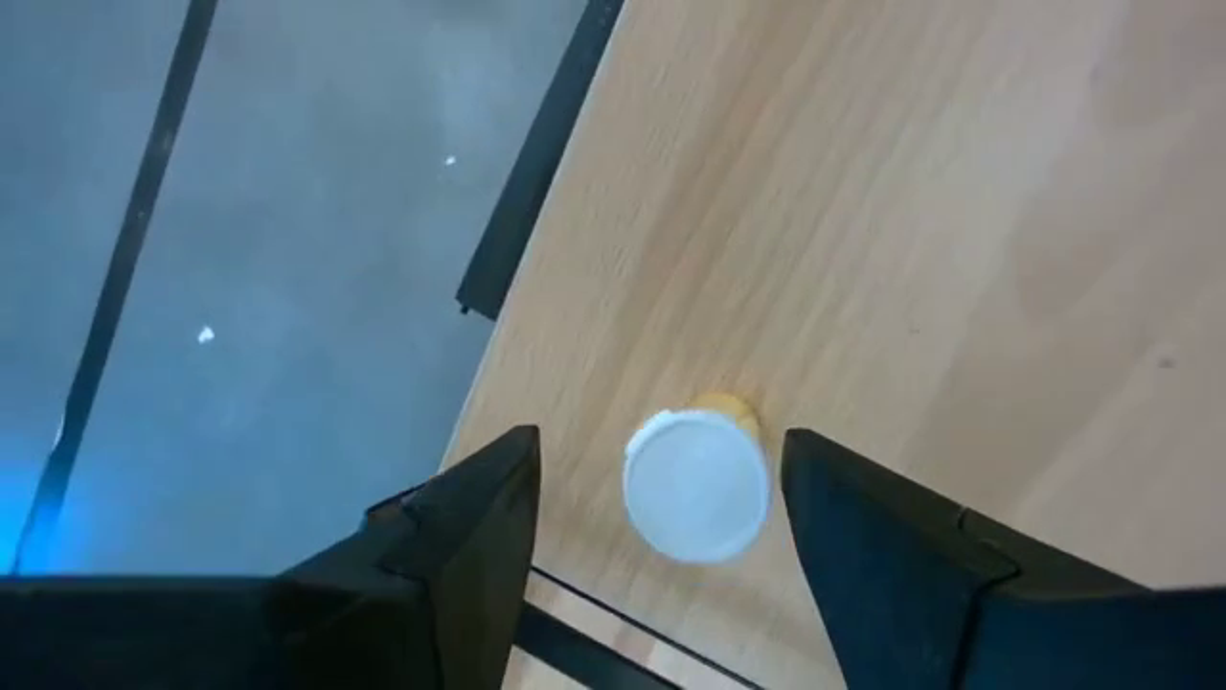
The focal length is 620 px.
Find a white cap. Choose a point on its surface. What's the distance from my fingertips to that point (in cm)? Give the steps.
Where the fingertips would meet: at (674, 458), depth ≈ 11.0 cm
White cap: at (694, 485), depth ≈ 11.0 cm
Forward = object depth - fingertip depth = 11.0 - 11.0 = 0.0 cm
Right of the fingertips ≈ 0.4 cm
Down from the fingertips ≈ 0.5 cm
Straight-line distance = sqrt(forward^2 + right^2 + down^2) = sqrt(0.0^2 + 0.4^2 + 0.5^2) = 0.6 cm
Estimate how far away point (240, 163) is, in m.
0.91
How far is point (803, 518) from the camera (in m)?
0.10
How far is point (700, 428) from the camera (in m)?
0.11
